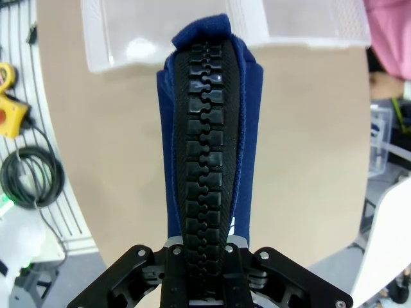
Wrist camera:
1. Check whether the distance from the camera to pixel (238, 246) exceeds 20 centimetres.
no
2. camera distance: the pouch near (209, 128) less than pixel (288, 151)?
yes
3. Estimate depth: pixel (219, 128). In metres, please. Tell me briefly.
The estimated depth of pixel (219, 128) from the camera is 0.08 metres.
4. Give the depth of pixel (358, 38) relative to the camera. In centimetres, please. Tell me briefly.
The range from the camera to pixel (358, 38) is 30 centimetres.
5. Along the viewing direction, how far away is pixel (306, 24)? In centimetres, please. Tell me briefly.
The camera sees pixel (306, 24) at a depth of 33 centimetres.
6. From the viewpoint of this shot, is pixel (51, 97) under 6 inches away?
no
